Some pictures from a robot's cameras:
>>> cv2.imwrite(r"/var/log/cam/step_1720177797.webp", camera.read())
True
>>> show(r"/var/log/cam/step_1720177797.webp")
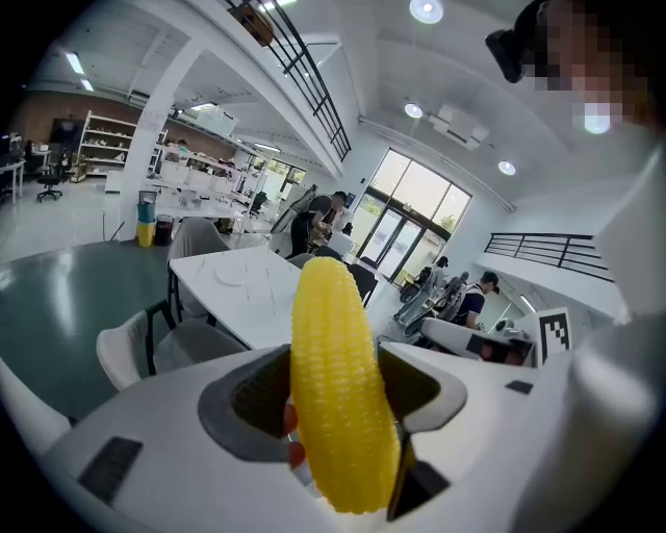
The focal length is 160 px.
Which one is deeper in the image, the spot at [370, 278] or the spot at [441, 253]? spot at [441, 253]
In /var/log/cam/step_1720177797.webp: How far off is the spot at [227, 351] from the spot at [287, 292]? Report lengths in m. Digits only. 0.43
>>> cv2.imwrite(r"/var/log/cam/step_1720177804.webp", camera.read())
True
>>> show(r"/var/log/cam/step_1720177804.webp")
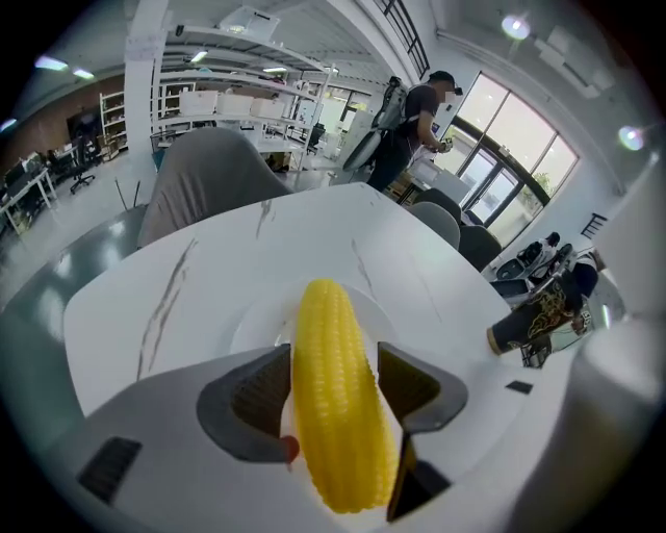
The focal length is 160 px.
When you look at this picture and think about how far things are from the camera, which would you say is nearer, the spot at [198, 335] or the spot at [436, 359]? spot at [198, 335]
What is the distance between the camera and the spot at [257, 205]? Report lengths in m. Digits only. 0.22
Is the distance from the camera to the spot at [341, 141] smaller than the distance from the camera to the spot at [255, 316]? no
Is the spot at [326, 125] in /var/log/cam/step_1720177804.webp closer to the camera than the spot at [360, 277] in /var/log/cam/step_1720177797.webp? no
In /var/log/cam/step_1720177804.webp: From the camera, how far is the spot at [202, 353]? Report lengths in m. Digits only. 0.09
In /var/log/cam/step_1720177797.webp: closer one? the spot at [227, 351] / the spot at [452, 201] spot at [227, 351]
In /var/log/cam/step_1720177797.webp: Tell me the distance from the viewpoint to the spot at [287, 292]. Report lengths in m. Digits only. 0.80
